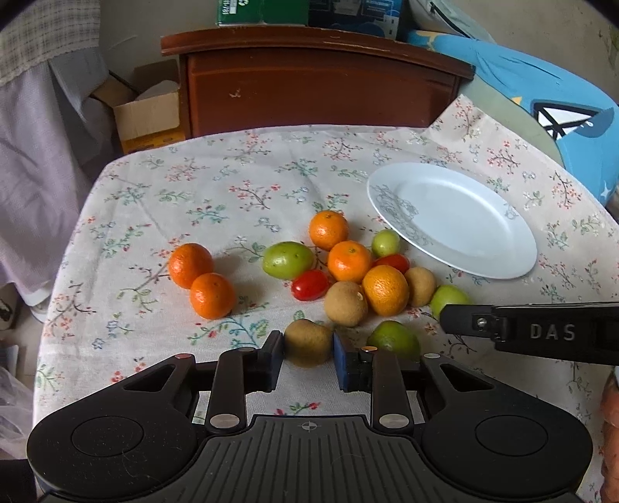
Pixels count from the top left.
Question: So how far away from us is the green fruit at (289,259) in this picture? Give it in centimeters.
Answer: 19.7 cm

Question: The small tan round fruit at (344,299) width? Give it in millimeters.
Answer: 27 mm

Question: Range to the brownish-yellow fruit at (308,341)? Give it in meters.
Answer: 0.145 m

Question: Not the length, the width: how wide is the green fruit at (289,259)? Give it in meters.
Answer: 0.034 m

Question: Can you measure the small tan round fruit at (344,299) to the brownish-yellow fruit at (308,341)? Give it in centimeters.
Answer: 4.1 cm

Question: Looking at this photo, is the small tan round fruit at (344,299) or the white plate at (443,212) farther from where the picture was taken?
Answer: The white plate

